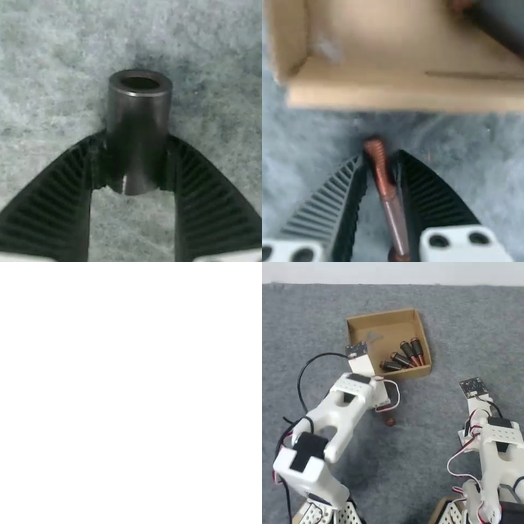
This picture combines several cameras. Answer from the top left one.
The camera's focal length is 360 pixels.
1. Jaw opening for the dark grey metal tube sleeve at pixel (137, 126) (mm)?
18 millimetres
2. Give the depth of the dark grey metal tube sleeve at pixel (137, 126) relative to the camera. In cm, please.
10.3 centimetres
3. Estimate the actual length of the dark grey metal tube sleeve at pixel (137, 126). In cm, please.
3.9 centimetres
